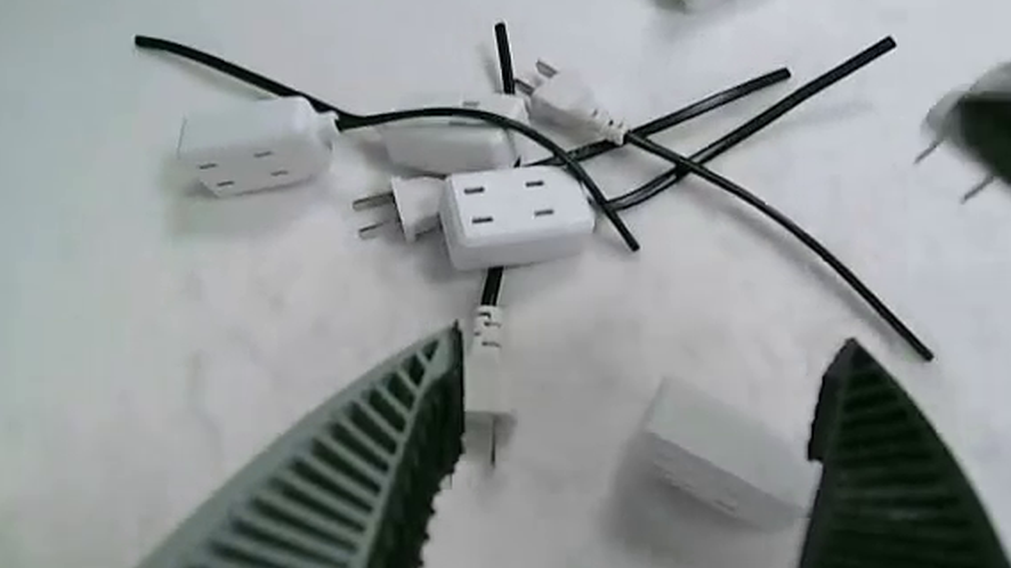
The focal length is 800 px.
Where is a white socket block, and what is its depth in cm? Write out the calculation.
Location: (721, 454)
Endpoints: (704, 504), (749, 419)
Apparent size = sqrt((749 - 704)^2 + (504 - 419)^2) = 96 px
Real size ≈ 2.7 cm
Depth = focal length * real size / apparent size = 800 * 2.7 / 96 = 22.5 cm
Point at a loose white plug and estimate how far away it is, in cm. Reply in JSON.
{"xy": [488, 394], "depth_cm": 25.2}
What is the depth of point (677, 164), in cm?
29.1
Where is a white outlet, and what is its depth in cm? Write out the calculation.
Location: (518, 218)
Endpoints: (442, 225), (593, 209)
Apparent size = sqrt((593 - 442)^2 + (225 - 209)^2) = 152 px
Real size ≈ 5.1 cm
Depth = focal length * real size / apparent size = 800 * 5.1 / 152 = 26.8 cm
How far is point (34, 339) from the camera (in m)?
0.281
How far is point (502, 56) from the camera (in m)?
0.321
